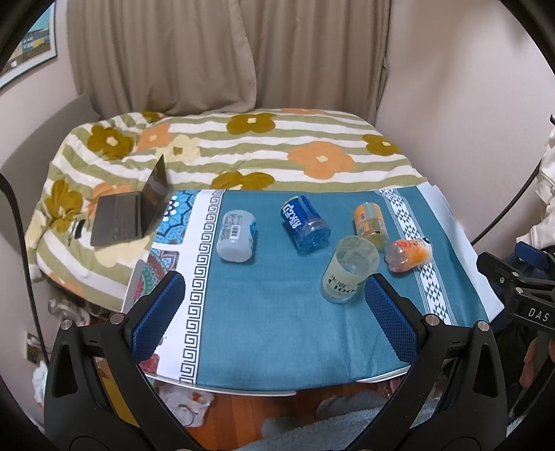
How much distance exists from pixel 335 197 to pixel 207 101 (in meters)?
1.176

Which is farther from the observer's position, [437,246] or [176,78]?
[176,78]

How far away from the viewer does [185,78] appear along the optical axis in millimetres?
1078

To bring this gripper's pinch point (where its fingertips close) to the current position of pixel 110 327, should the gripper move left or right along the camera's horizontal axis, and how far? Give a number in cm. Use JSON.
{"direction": "left", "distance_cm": 6.5}

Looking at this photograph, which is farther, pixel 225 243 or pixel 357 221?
pixel 357 221

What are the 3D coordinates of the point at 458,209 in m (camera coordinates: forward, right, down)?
(0.724, 0.846, -0.010)

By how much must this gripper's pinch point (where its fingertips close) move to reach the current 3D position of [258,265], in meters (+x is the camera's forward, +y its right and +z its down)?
(0.228, -0.031, 0.057)

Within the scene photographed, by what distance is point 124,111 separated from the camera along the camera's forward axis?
110.6cm

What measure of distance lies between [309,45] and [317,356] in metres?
1.480

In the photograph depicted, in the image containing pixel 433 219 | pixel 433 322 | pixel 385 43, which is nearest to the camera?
pixel 433 322

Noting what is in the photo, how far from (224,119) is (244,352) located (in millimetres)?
1138

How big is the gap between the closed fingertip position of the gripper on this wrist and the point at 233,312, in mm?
218

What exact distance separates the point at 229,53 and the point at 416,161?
1.243 metres

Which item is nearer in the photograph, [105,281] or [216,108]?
[105,281]

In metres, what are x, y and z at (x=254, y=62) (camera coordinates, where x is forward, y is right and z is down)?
(1.104, -0.136, -0.942)

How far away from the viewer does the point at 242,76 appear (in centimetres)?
104.5

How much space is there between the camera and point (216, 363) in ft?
0.793

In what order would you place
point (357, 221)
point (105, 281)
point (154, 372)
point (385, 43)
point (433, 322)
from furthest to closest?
point (385, 43) > point (105, 281) > point (357, 221) > point (154, 372) > point (433, 322)

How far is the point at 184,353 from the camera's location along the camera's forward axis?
0.806 ft

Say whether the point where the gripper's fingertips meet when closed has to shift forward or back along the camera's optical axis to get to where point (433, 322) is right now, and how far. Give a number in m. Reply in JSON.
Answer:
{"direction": "back", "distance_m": 0.069}

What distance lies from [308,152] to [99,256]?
3.067ft

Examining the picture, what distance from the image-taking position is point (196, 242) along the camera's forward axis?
1.261 feet

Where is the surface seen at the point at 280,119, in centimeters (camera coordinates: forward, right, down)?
(108.9, 2.2, -50.5)

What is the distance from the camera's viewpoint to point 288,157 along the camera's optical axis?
89.1cm

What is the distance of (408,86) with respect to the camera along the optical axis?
92.1 centimetres

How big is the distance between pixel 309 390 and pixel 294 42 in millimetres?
1548

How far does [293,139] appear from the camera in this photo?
3.207 ft
